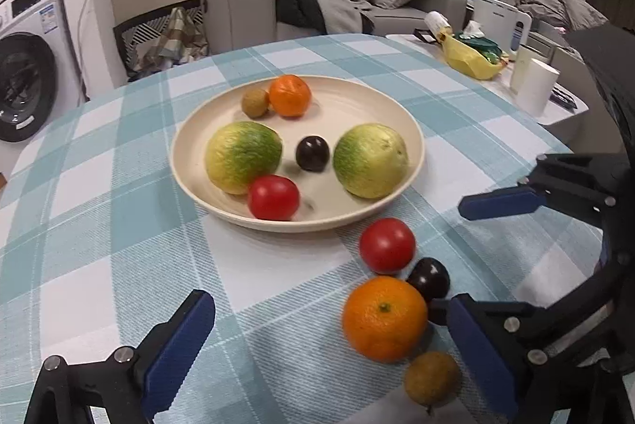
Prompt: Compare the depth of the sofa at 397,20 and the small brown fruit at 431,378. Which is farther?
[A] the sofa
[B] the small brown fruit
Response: [A] the sofa

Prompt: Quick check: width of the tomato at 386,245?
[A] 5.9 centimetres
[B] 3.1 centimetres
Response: [B] 3.1 centimetres

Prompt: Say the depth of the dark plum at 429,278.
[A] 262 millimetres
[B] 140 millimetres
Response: [B] 140 millimetres

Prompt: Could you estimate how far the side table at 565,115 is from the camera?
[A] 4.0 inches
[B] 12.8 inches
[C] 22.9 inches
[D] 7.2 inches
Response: [C] 22.9 inches

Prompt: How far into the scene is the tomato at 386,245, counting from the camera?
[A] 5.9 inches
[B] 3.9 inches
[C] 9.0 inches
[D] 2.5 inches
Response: [A] 5.9 inches

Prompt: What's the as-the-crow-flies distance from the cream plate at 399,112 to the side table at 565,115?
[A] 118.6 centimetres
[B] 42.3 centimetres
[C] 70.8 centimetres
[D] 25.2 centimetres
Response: [C] 70.8 centimetres

